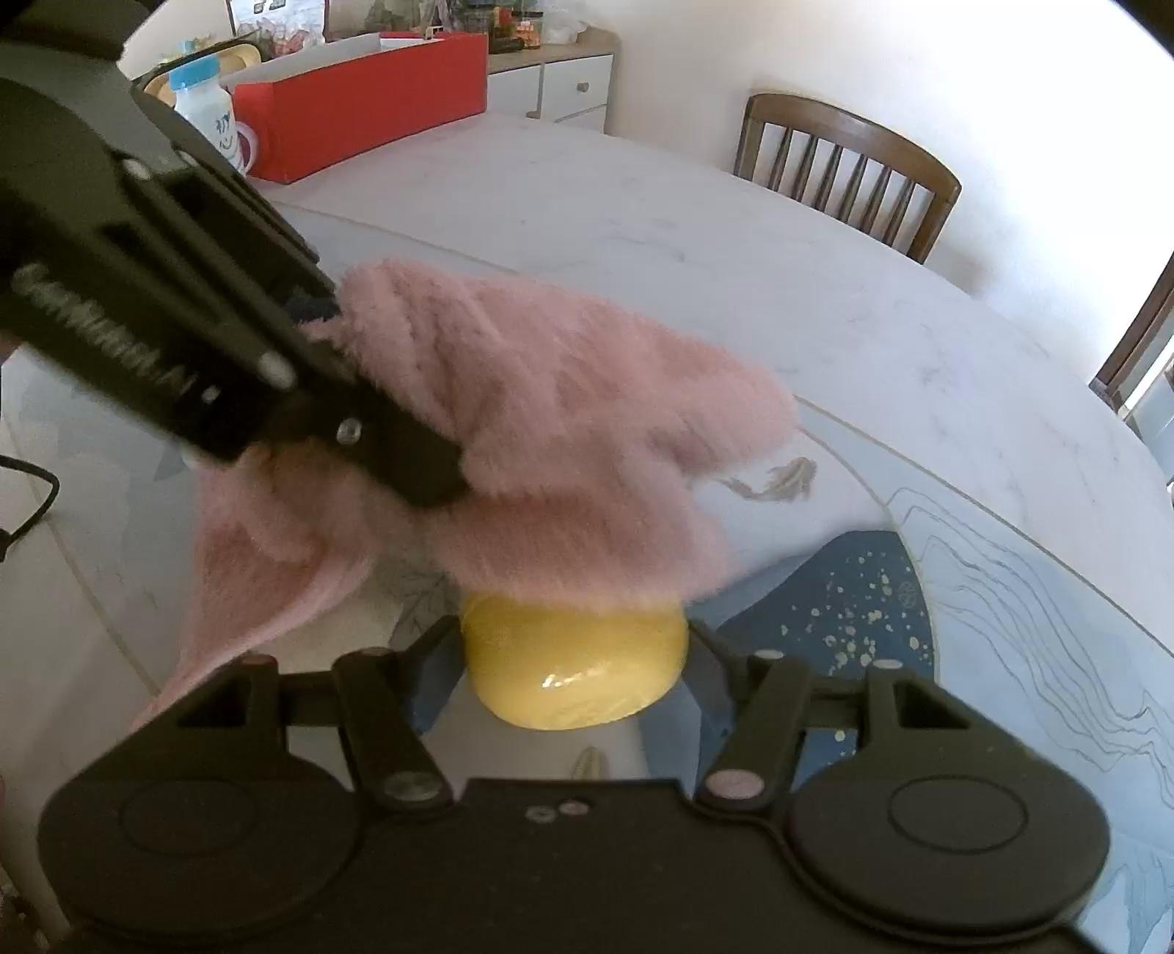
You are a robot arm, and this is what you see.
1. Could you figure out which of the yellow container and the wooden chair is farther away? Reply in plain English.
Comparing how far the yellow container and the wooden chair are from the camera, the farther is the wooden chair.
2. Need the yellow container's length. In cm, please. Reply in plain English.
The actual length of the yellow container is close to 5.1 centimetres.
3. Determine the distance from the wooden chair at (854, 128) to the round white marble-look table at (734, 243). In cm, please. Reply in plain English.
The Euclidean distance from the wooden chair to the round white marble-look table measures 75.3 centimetres.
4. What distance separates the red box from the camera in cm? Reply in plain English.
Along the camera's viewing axis, the red box is 40.5 centimetres out.
